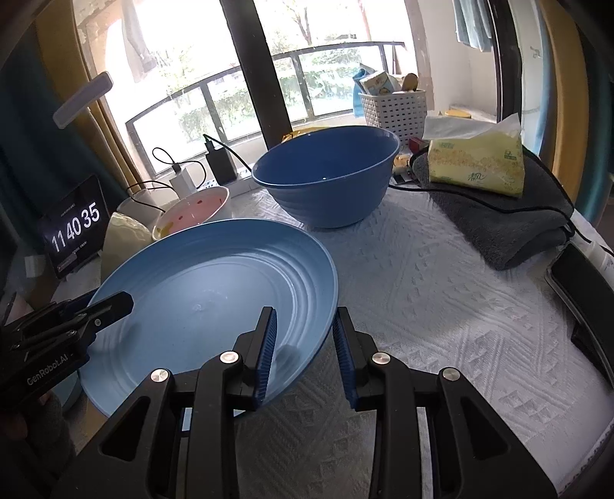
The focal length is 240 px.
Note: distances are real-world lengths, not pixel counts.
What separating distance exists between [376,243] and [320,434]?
18.2cm

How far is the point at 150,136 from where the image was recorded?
1.539 meters

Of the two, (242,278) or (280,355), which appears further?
(242,278)

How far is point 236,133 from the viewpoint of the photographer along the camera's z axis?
1741 millimetres

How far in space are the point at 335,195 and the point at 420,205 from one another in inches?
5.07

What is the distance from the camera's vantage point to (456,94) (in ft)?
4.891

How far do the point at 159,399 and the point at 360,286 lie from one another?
178mm

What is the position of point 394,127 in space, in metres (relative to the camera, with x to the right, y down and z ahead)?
(0.147, -0.201, 0.326)

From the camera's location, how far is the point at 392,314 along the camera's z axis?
0.172 m

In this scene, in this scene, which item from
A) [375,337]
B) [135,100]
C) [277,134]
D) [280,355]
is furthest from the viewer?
[135,100]

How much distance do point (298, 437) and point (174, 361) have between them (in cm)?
9.7

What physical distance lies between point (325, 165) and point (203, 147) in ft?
6.115

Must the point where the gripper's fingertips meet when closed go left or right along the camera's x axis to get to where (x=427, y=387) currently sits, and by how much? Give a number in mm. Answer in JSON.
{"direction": "right", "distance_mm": 41}

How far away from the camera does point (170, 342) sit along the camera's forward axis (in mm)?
141

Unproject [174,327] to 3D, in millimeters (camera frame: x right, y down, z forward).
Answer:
(-96, 57, 151)

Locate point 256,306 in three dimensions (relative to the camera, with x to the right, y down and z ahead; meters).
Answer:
(-0.032, 0.038, 0.158)

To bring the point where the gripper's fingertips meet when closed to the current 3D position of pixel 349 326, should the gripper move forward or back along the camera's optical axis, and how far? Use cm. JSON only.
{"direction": "back", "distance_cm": 3.0}

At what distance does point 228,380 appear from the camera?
2.71 inches

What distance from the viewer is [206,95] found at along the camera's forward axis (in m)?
1.461

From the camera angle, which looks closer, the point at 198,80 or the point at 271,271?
the point at 271,271

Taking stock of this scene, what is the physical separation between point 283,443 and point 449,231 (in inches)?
9.60

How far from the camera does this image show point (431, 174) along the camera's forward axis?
0.237 metres

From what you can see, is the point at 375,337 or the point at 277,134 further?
the point at 277,134

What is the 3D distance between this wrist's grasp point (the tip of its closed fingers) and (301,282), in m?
0.032

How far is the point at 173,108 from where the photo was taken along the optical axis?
1.449 m

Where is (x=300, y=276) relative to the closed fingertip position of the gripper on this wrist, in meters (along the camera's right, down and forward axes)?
(-0.003, -0.019, 0.032)

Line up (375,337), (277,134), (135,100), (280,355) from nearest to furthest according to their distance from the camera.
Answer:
1. (280,355)
2. (375,337)
3. (277,134)
4. (135,100)
